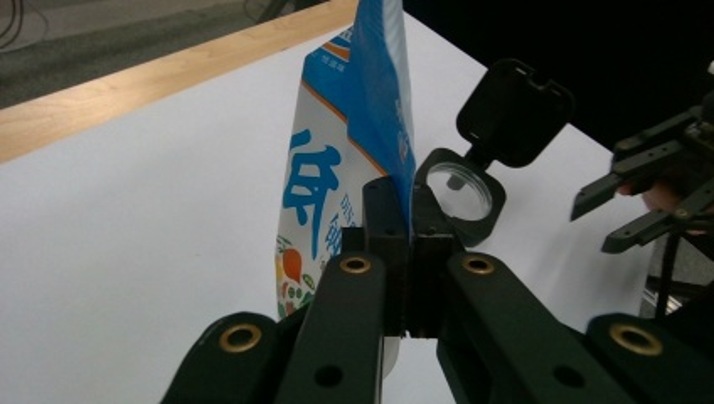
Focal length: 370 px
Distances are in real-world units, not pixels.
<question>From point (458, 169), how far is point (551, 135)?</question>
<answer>Estimated: 0.07 meters.</answer>
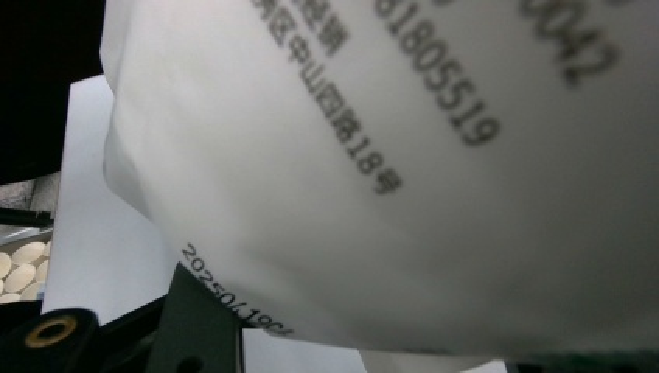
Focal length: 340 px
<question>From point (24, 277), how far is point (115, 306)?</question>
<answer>Estimated: 1.06 meters.</answer>
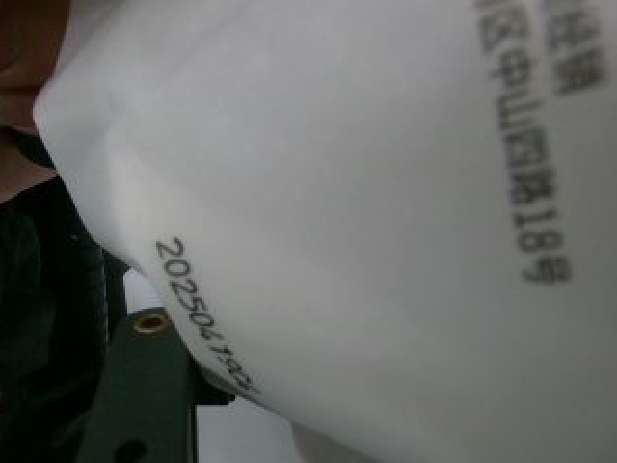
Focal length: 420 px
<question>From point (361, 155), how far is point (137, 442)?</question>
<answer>Estimated: 0.05 meters.</answer>
